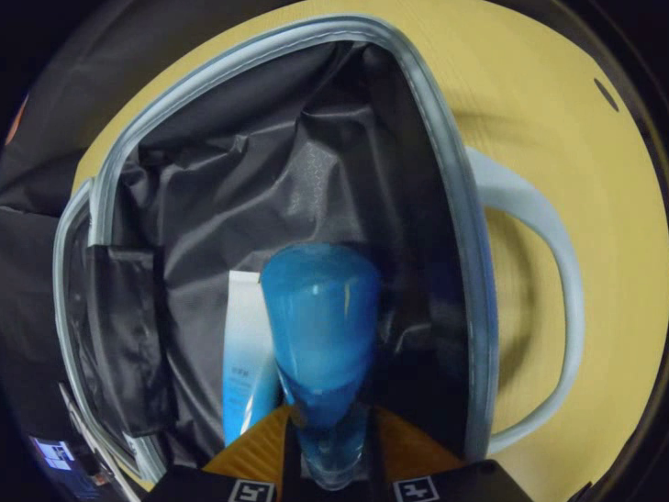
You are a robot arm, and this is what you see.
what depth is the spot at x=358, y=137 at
about 17.4 cm
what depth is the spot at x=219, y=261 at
about 20.2 cm
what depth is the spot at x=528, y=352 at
about 13.9 cm
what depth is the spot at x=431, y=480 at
about 6.1 cm
